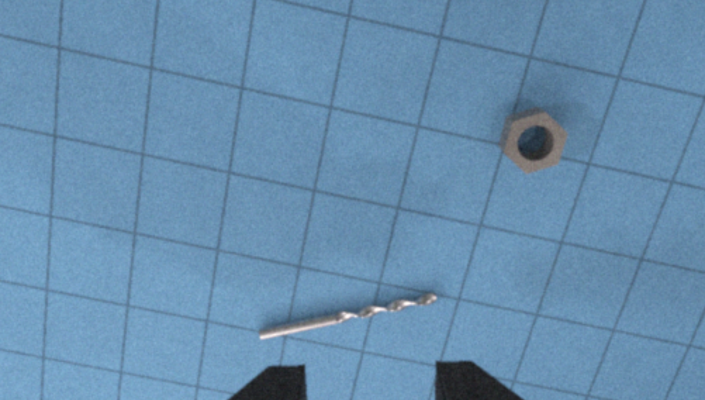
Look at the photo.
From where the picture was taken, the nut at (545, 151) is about 6.2 inches away.
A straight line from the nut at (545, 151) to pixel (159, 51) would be 4.5 inches long.
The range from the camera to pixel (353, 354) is 7.5 inches.
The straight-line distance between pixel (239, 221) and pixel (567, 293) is 4.2 inches.
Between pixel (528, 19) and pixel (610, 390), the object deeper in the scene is pixel (610, 390).
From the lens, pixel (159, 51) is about 6.2 inches away.
